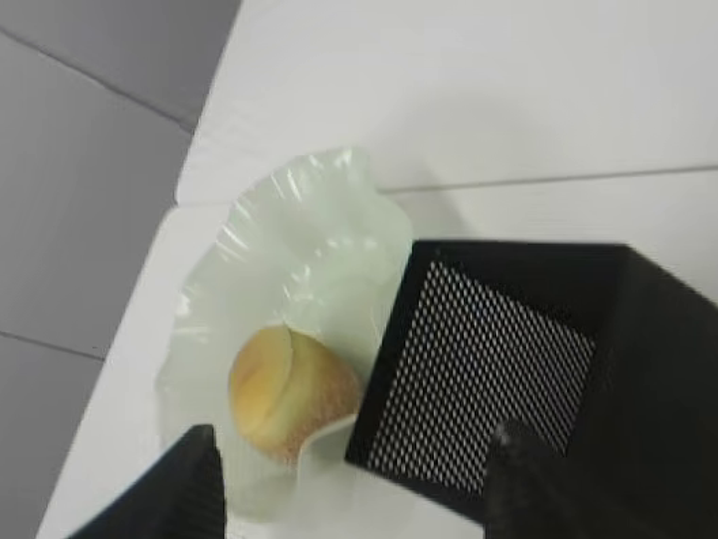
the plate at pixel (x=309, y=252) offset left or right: 2.1 centimetres to the left
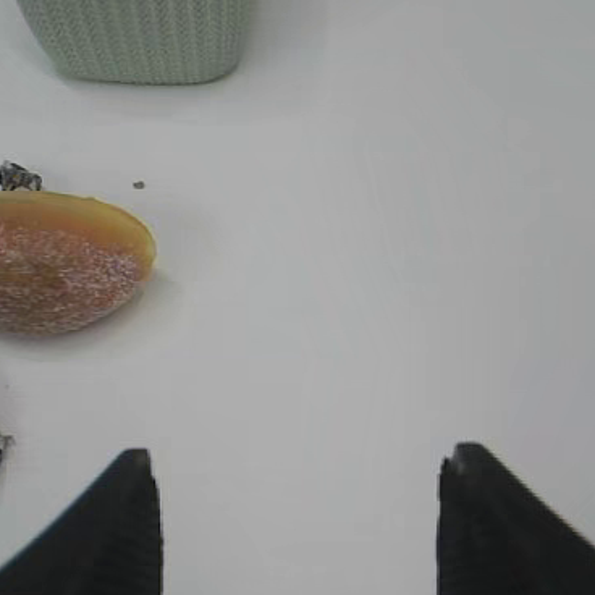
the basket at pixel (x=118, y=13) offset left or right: 9.4 centimetres to the left
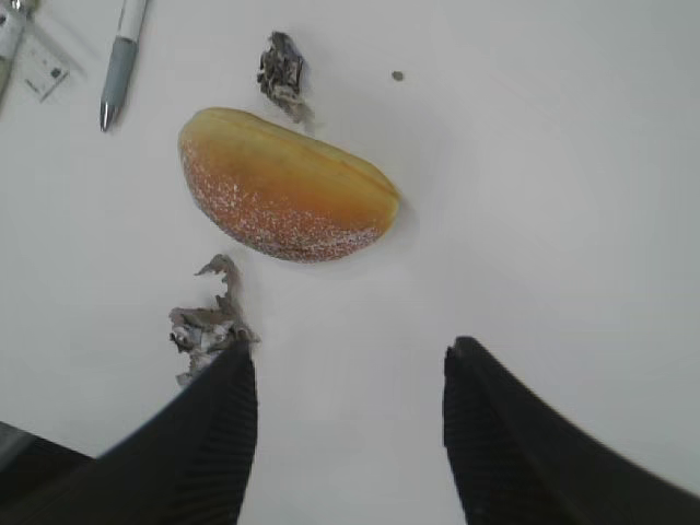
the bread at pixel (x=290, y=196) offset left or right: 2.3 centimetres to the left
